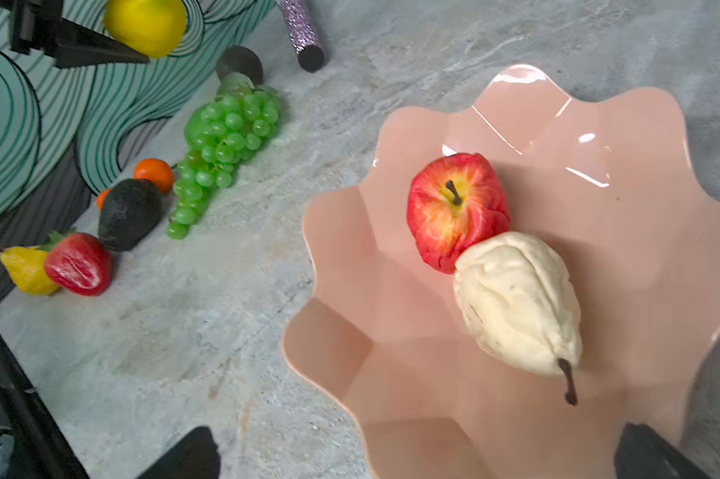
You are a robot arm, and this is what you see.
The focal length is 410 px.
Putting the red apple and the yellow lemon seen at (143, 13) in a lunchbox without changing their sideways order in the image, on which side does the yellow lemon end up: left or right?
Options: left | right
left
If the robot clears objects from left to right in the image, which does it pick first, the red apple or the yellow lemon?
Options: the red apple | the yellow lemon
the yellow lemon
